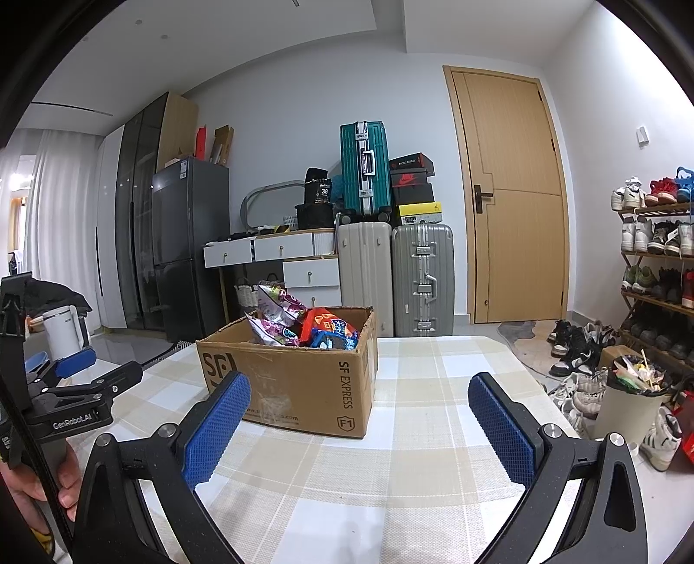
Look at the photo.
the snack-filled box at column 303, row 382 vs the checked table at column 411, row 477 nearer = checked table
the spot at pixel column 237, row 191 camera range (cm) = 220
depth to the spot at pixel column 463, row 208 (cm) = 193
lens-to-spot at pixel column 460, row 250 distance (cm) = 201
the spot at pixel column 354, row 222 distance to camera (cm) = 166
distance from the checked table at column 411, row 477 to the snack-filled box at column 303, row 382 (cm) = 14
sensor-to-spot at pixel column 269, row 275 distance (cm) = 193
camera proximity the spot at pixel column 268, row 162 vs the spot at pixel column 274, row 246 = spot at pixel column 274, row 246
